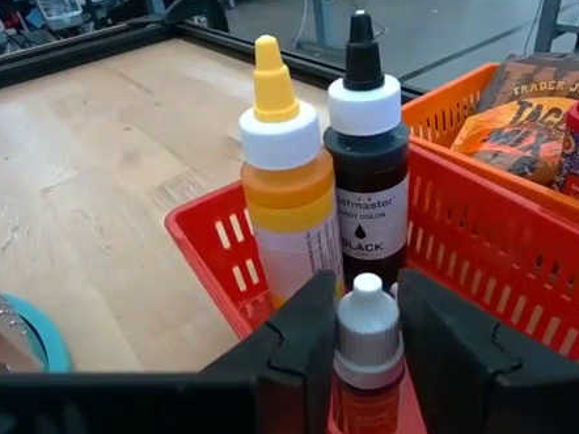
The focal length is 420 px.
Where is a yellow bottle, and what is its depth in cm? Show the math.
Location: (287, 190)
Opposite edges: (242, 177), (332, 162)
Span in the image = sqrt((332 - 242)^2 + (177 - 162)^2) = 91 px
Real span: about 3.2 cm
Depth = focal length * real span / span in the image = 420 * 3.2 / 91 = 14.8 cm
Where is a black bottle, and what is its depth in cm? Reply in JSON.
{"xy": [370, 172], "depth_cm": 15.9}
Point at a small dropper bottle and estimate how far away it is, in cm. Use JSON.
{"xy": [367, 355], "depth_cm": 9.2}
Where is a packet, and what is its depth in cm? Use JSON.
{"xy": [519, 113], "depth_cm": 24.2}
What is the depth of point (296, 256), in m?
0.159
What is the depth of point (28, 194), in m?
0.310
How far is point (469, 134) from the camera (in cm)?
24.2
